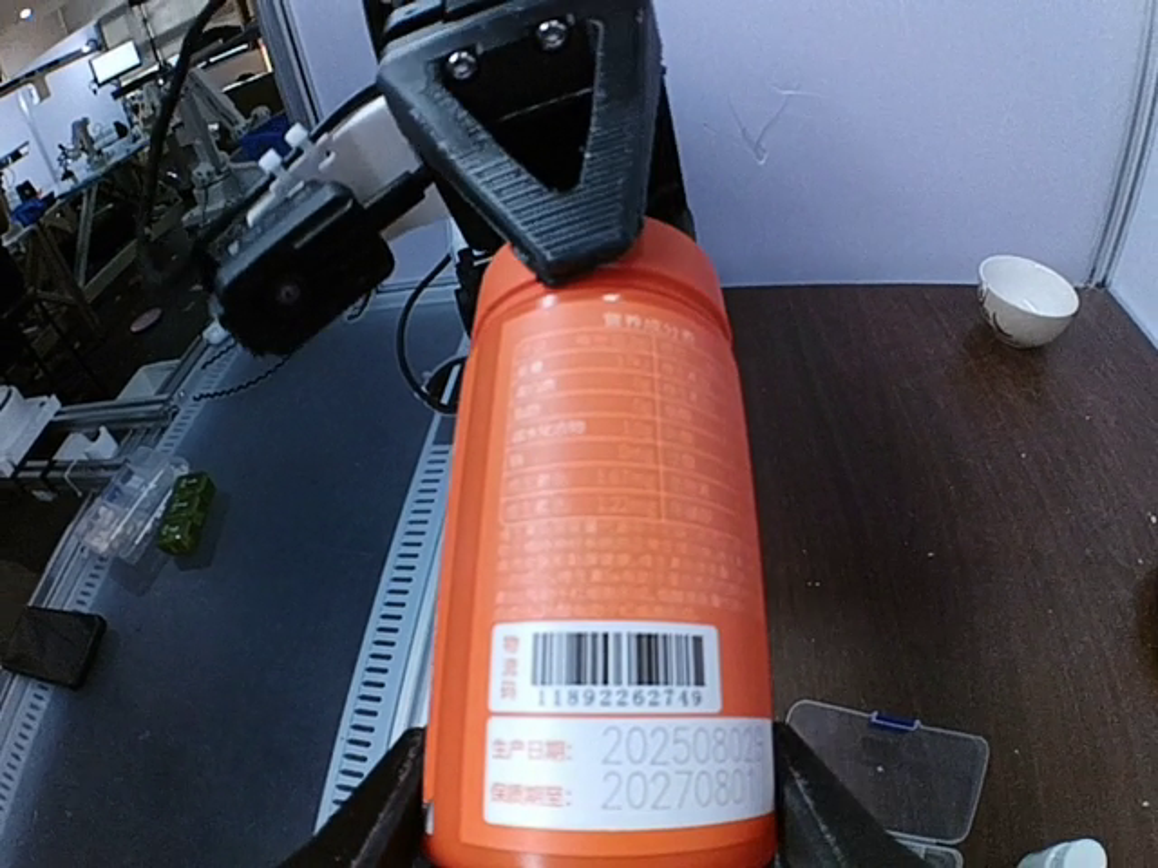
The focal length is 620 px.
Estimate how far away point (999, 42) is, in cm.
47.8
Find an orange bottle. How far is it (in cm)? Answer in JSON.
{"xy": [601, 709], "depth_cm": 6.4}
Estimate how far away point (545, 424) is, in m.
0.083
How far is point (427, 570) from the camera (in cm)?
45.1
